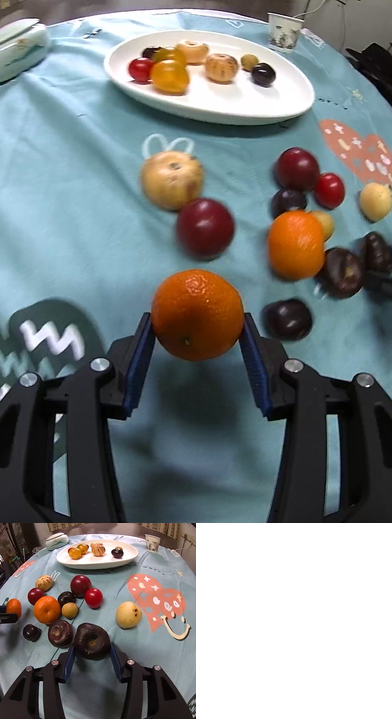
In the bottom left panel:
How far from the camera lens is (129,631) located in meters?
0.13

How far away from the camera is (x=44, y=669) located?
6.1cm

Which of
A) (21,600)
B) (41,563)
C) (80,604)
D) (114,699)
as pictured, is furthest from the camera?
(41,563)

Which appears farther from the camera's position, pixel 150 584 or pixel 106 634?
pixel 150 584

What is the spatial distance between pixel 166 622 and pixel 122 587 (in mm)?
107

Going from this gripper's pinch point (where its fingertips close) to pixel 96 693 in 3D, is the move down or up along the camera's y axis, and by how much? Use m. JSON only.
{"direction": "down", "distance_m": 0.059}

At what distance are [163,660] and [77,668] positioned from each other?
12.9cm

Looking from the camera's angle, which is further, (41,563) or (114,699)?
(41,563)

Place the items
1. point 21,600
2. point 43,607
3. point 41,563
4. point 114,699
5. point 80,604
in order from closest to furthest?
point 114,699 < point 43,607 < point 80,604 < point 21,600 < point 41,563

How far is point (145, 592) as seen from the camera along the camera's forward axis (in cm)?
16.1

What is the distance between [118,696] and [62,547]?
56.7 cm

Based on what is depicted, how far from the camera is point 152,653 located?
0.11 m

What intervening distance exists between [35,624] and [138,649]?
0.18 metres

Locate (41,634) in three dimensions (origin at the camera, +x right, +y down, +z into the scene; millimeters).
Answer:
(-98, 23, 140)

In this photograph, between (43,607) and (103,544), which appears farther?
(103,544)

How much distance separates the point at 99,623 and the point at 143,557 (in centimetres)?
29.1

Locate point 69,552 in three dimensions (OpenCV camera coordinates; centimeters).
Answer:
(-8.5, -21.1, 21.8)

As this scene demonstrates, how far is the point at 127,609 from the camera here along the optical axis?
0.11 meters

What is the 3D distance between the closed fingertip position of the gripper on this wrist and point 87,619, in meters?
0.04

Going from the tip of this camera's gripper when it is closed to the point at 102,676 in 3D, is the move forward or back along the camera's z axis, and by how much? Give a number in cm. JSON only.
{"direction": "back", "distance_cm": 2.2}

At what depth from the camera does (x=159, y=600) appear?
0.15m

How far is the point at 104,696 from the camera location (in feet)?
0.30

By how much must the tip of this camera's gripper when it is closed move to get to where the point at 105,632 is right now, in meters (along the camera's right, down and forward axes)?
(0.015, -0.022, -0.011)

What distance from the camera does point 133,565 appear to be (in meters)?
0.21

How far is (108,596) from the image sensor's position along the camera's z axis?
16.2 cm

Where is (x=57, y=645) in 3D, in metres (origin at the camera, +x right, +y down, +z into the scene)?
(-0.055, 0.034, 0.116)

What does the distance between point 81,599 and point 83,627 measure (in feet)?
0.23
